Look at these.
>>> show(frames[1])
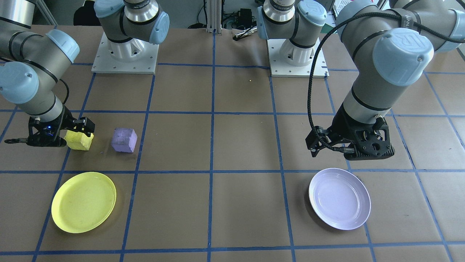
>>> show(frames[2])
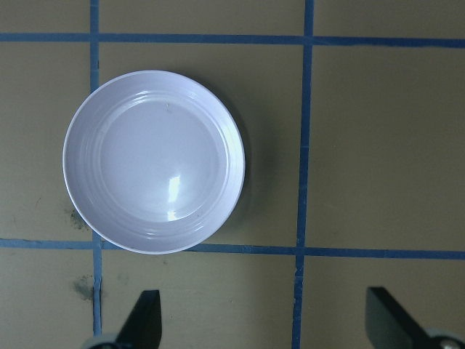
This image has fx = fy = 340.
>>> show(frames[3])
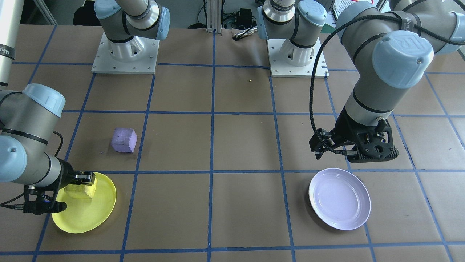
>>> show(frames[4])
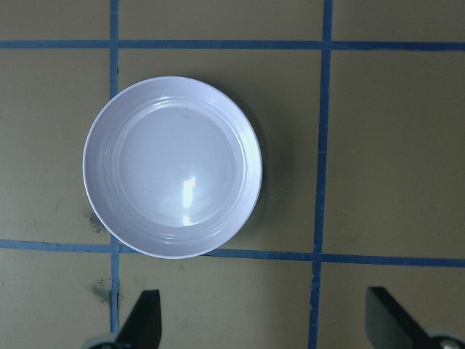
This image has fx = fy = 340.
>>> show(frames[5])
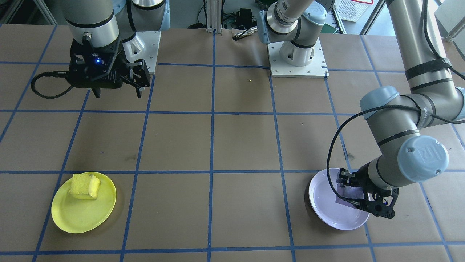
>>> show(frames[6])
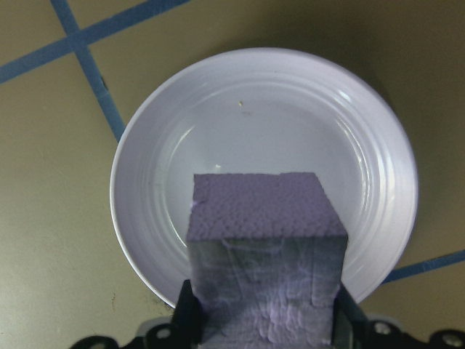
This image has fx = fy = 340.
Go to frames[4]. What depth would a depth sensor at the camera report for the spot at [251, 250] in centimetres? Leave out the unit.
39.6
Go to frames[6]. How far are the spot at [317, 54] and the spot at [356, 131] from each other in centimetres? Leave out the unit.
5.6
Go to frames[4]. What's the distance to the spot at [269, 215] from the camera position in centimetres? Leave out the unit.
39.1
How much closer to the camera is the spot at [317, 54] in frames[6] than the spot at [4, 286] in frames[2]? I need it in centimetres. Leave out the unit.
19.4
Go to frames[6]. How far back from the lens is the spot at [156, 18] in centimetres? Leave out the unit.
21.2
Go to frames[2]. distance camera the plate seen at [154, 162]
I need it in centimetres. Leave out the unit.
38.9
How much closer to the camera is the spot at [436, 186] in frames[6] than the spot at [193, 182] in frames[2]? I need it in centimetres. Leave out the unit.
15.1
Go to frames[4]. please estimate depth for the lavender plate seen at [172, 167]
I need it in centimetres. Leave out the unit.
39.2
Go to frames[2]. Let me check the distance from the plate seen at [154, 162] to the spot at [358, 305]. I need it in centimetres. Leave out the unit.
29.4
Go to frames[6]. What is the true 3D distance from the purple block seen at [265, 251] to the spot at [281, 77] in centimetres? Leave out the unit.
12.7
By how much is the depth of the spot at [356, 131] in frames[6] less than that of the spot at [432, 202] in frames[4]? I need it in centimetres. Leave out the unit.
15.6
